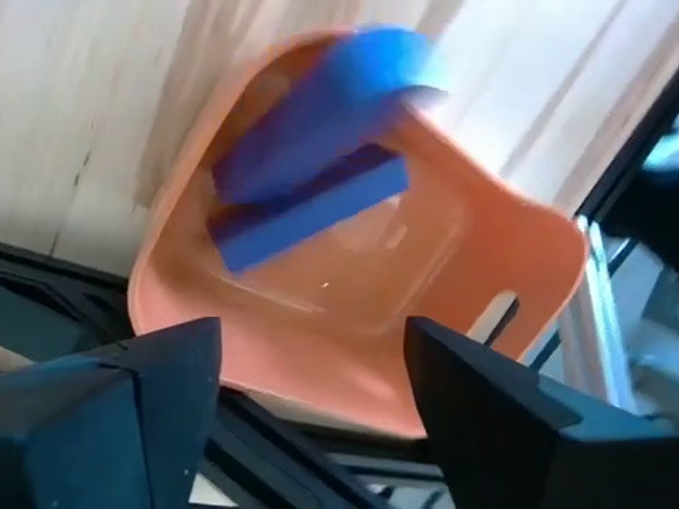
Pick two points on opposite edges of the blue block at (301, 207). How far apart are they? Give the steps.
Actual span ≈ 7.3 cm
Opposite edges: (219, 249), (401, 158)
Span in pixels = √((401 − 219)² + (249 − 158)²) = 203 px
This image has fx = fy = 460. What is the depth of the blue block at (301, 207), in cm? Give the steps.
Distance = focal length × actual span / span in pixels = 460 × 7.3 / 203 = 16.5 cm
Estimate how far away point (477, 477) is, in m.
0.076
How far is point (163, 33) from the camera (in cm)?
15.1
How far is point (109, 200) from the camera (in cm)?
16.9
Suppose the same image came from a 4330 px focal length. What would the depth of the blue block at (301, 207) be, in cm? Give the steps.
Distance = focal length × actual span / span in pixels = 4330 × 7.3 / 203 = 155.7 cm
